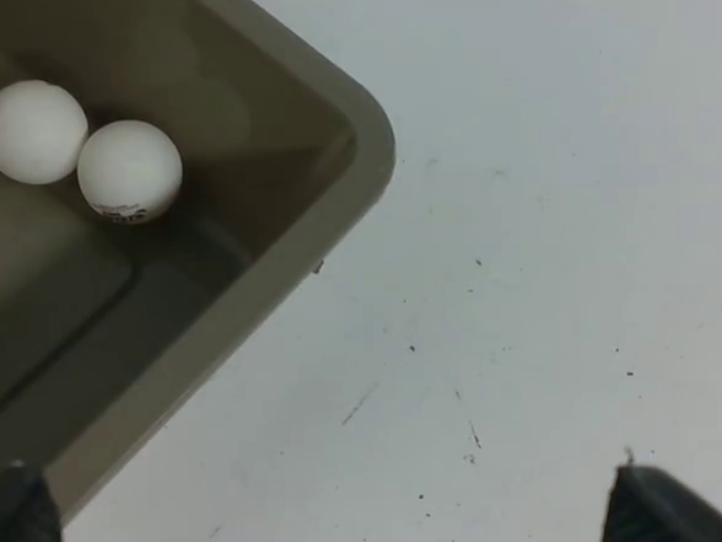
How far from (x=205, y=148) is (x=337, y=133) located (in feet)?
0.23

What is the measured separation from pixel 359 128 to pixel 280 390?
0.11 meters

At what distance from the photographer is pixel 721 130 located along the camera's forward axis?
0.54 metres

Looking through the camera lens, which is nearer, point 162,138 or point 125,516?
point 125,516

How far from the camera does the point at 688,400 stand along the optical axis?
45.9cm

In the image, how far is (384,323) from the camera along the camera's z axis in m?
0.45

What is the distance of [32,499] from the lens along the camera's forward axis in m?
0.10

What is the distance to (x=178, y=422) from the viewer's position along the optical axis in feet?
1.34

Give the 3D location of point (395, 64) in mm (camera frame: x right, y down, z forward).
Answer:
(16, -96, 518)

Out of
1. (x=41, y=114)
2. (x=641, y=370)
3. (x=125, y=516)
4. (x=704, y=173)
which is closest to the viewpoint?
(x=125, y=516)

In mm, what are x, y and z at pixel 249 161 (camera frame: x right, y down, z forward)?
(-43, -42, 422)

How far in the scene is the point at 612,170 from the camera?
1.681 feet

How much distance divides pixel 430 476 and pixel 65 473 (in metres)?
0.16

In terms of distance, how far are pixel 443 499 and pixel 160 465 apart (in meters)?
0.11

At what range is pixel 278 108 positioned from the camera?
0.40 metres

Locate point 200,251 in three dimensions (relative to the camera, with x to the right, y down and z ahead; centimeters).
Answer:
(-6.5, -0.8, 44.8)

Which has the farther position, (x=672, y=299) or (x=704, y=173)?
(x=704, y=173)

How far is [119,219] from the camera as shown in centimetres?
43.4

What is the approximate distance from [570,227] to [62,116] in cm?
22.1

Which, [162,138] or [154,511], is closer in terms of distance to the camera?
[154,511]

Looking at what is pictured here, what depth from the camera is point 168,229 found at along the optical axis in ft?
1.48

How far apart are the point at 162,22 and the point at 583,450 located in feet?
0.75

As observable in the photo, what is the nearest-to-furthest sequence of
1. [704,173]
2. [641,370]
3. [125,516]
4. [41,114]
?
[125,516]
[41,114]
[641,370]
[704,173]
